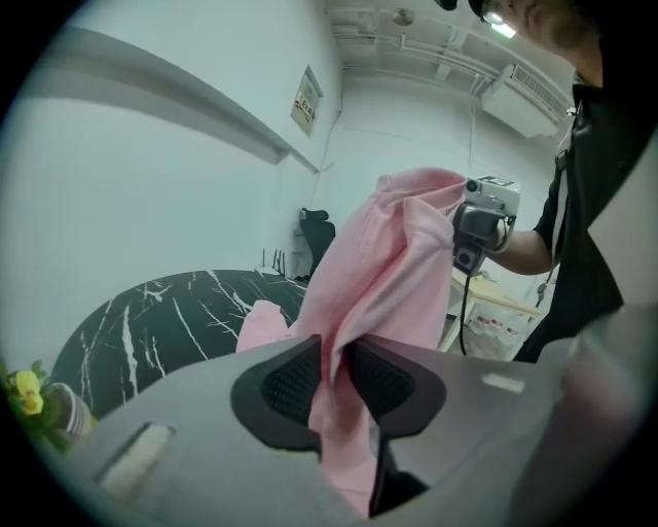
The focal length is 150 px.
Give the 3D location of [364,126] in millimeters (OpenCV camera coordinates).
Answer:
(407, -1642, 1553)

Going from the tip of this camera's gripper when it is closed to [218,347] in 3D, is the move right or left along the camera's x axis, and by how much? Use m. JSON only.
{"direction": "left", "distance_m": 0.239}

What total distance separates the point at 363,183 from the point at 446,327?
211.5cm

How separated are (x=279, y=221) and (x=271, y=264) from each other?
0.41 meters

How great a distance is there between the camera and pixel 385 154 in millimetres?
1588

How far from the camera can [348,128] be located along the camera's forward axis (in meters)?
1.60

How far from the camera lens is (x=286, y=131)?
93.3 cm

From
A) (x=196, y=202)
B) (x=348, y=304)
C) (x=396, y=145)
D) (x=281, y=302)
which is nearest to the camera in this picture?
(x=348, y=304)

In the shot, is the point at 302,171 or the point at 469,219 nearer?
the point at 469,219

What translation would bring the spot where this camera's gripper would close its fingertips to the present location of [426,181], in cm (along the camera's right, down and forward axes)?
(7.3, -12.0, 0.3)

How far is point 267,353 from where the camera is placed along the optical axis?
0.07 m

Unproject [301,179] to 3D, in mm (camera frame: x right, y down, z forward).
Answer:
(-307, -821, 1489)

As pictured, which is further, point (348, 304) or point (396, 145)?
point (396, 145)

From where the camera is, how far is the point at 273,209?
1302 millimetres

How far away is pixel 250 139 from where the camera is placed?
2.723 ft

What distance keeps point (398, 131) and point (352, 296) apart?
7.344ft

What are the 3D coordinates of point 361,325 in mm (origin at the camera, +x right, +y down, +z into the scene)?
(19, 42, 92)

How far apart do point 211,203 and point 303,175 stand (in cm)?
101.5

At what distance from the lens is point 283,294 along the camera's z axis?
19.81 inches

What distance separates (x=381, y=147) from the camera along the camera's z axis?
1575 millimetres

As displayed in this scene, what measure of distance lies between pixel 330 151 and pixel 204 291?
1964 millimetres

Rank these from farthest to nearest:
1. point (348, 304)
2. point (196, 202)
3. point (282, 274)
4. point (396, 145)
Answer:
point (396, 145) → point (282, 274) → point (196, 202) → point (348, 304)

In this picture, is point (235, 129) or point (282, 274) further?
point (282, 274)

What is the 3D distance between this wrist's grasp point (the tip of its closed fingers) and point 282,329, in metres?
0.27

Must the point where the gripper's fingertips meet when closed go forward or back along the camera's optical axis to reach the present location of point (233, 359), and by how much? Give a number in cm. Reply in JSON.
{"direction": "back", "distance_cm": 5.1}

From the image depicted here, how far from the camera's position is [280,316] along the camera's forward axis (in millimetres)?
381

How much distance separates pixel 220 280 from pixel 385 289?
57.5cm
